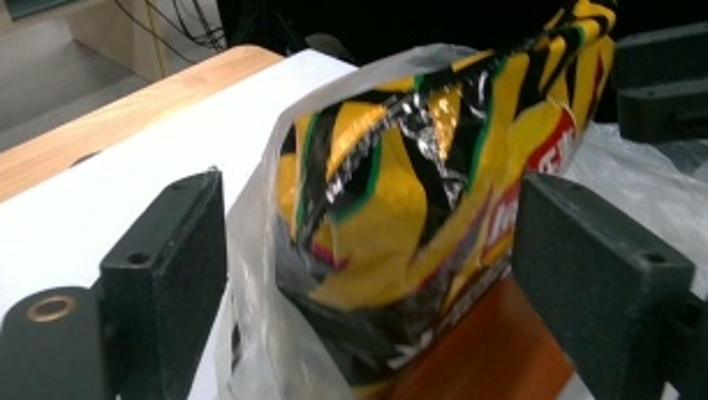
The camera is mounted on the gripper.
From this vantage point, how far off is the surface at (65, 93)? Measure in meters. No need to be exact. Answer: It's 1.55 meters away.
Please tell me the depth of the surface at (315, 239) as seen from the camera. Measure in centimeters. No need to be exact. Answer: Roughly 13 centimeters from the viewpoint.
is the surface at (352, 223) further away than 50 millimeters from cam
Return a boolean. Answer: True
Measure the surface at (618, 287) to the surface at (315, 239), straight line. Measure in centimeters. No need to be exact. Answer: 7 centimeters or so.
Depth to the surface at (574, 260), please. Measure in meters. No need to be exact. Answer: That's 0.08 meters.
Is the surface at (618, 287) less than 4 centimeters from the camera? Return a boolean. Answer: False
